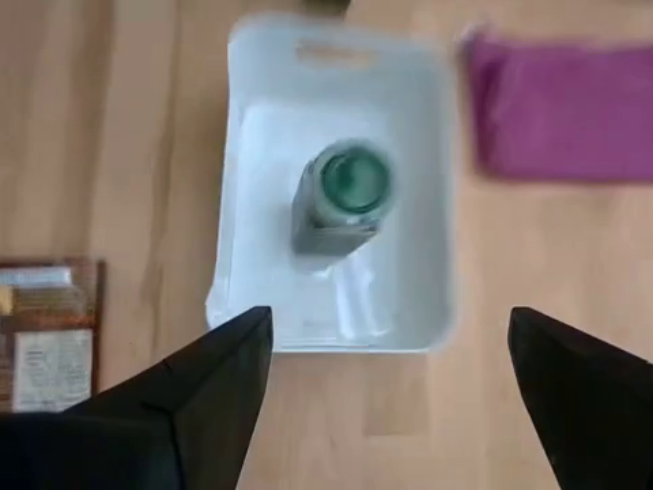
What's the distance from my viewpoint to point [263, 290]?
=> 311 mm
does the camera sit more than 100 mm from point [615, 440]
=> no
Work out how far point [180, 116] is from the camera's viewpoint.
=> 327 mm
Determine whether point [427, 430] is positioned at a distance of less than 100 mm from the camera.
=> no
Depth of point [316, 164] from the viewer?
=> 216 mm
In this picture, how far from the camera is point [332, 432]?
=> 300 mm
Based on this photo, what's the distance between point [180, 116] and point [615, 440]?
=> 326 mm
